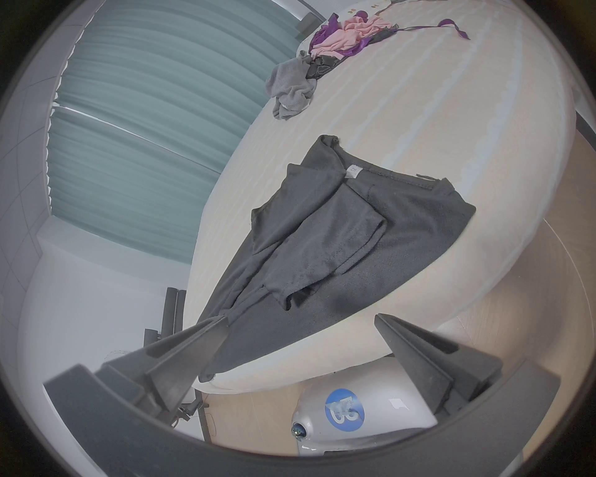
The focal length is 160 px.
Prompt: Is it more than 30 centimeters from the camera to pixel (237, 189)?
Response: Yes

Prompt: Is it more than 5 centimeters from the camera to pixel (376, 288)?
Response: Yes

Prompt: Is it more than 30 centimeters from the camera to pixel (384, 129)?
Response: No

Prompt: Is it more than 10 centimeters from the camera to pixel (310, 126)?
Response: Yes

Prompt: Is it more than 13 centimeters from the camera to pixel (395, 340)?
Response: No

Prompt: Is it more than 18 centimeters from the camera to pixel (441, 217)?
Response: No

